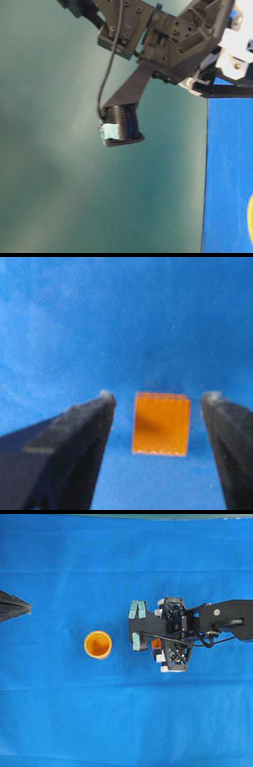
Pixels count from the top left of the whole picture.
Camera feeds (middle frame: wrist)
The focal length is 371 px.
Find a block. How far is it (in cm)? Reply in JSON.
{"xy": [161, 424], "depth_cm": 16.6}
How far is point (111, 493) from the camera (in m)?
0.196
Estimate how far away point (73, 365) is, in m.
0.186
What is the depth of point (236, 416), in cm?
12.0
